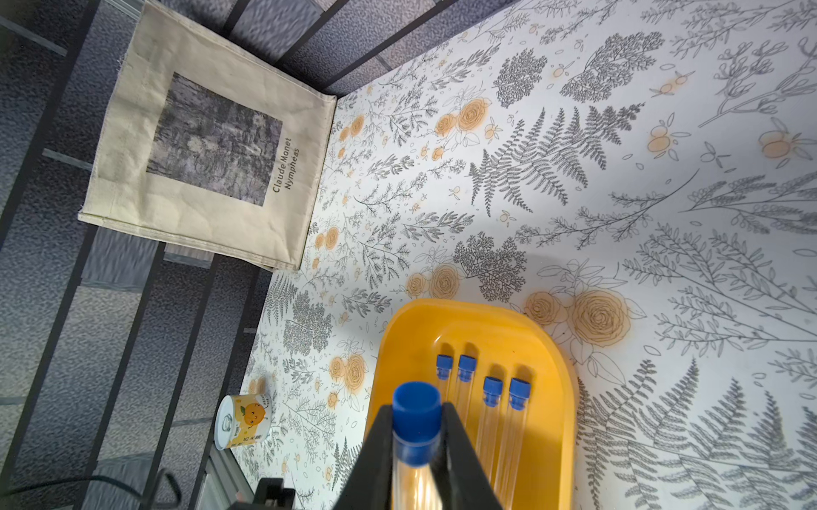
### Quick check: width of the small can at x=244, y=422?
approx. 0.090m

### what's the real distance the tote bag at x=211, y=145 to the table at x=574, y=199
approx. 0.554m

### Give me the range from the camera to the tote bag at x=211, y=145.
approx. 0.487m

